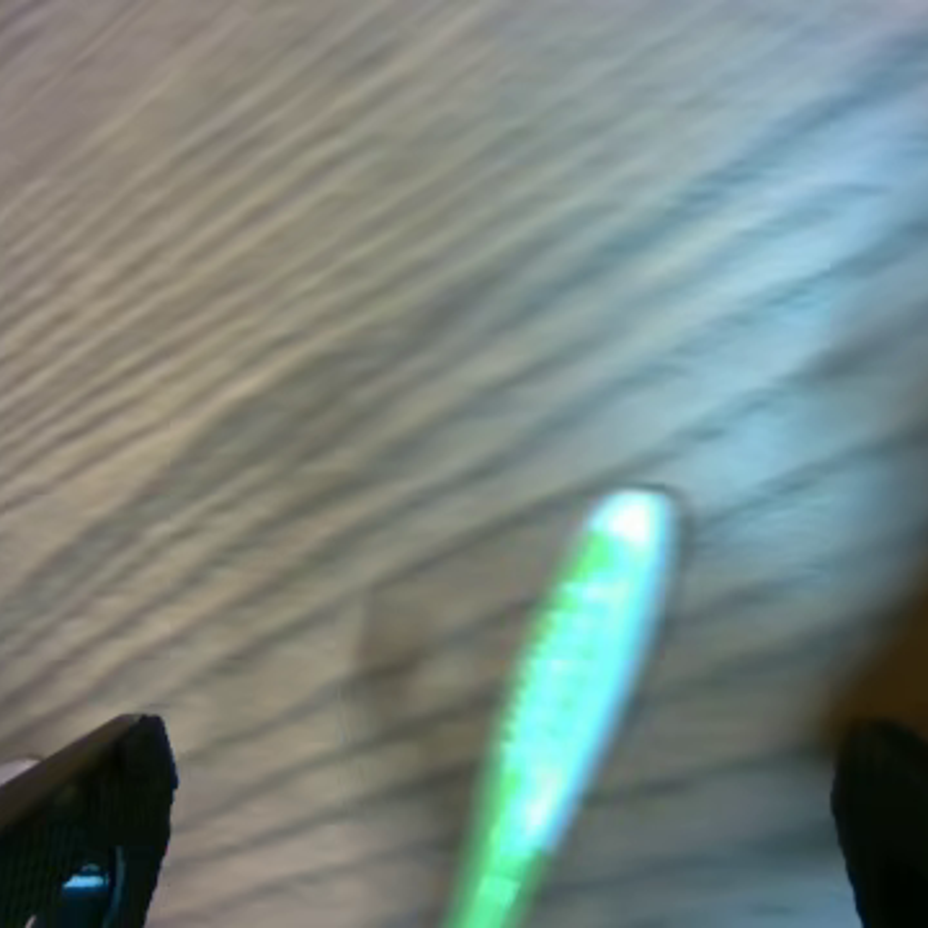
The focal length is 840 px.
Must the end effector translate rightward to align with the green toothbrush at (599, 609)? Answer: Yes.
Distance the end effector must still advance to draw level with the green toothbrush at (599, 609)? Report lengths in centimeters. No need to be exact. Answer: 2 centimeters.
